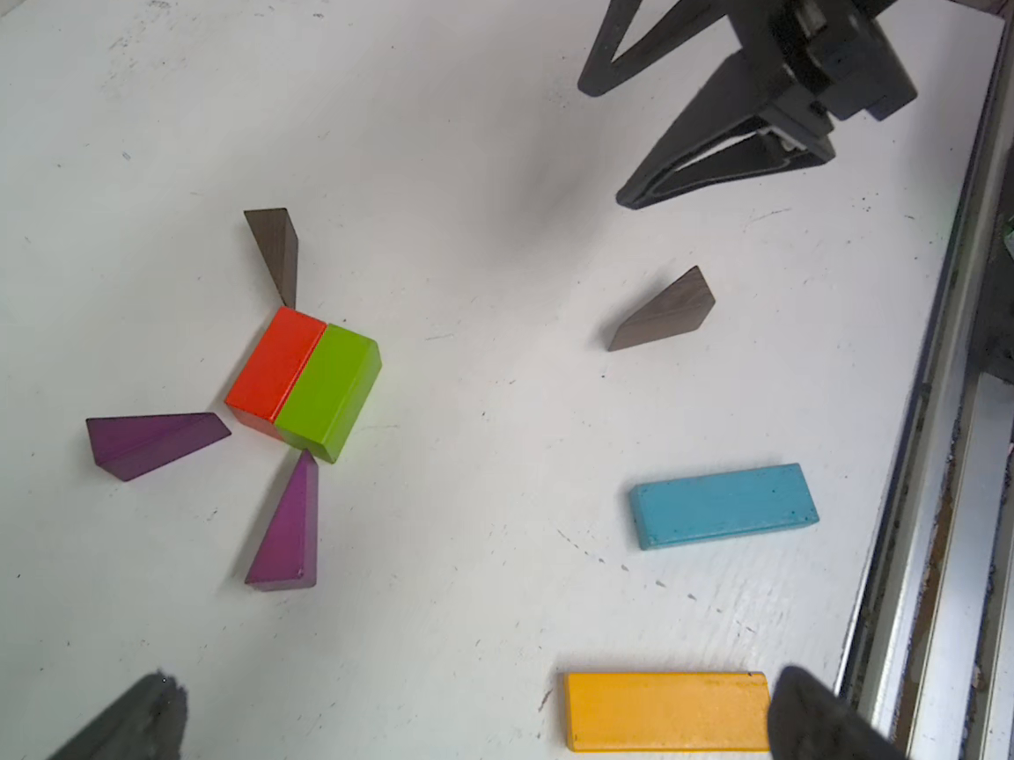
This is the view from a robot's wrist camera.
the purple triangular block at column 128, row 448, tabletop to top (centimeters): 2.9
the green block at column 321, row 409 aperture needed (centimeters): 3.5
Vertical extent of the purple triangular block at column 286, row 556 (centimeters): 2.9
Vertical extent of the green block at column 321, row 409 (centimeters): 3.0
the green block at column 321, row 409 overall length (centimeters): 6.3
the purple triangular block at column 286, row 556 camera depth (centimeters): 27.2
